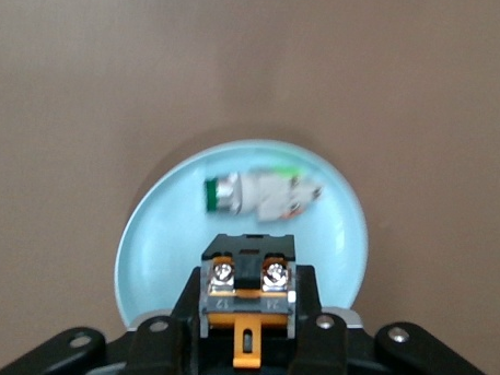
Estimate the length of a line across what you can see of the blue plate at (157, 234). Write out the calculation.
Real size ≈ 17.8 cm
Edges: (119, 242), (363, 217)
Apparent size = √((363 − 119)² + (242 − 217)²) = 245 px
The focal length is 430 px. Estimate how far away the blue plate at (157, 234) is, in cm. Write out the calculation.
Depth = focal length × real size / apparent size = 430 × 17.8 / 245 = 31.2 cm
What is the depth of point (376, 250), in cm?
35.7
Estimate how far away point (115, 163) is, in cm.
28.8
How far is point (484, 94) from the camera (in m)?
0.363
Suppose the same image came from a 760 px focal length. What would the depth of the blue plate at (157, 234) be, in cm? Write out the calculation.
Depth = focal length × real size / apparent size = 760 × 17.8 / 245 = 55.2 cm
